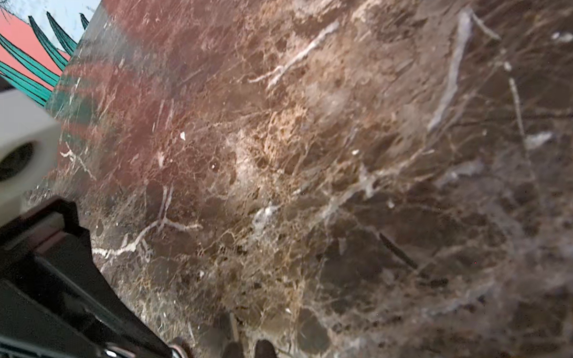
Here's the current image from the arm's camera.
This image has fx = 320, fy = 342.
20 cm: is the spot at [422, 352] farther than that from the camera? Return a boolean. false
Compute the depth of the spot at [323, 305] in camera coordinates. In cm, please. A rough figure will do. approx. 14 cm
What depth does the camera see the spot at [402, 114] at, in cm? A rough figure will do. approx. 13 cm
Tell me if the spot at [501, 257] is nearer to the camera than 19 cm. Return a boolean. true
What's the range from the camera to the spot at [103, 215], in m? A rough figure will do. approx. 0.29 m
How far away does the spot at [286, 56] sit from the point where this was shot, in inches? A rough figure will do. approx. 7 in
